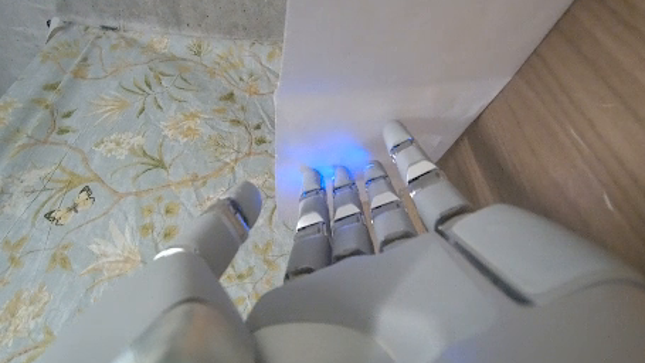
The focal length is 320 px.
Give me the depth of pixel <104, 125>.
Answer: 71.7 centimeters
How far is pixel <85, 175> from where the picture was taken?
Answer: 63.9 centimeters
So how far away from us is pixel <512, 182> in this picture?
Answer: 18.4 centimeters
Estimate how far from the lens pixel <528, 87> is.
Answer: 17.8 centimeters
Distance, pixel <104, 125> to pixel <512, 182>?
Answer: 81.4 centimeters
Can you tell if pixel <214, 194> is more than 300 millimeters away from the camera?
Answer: yes
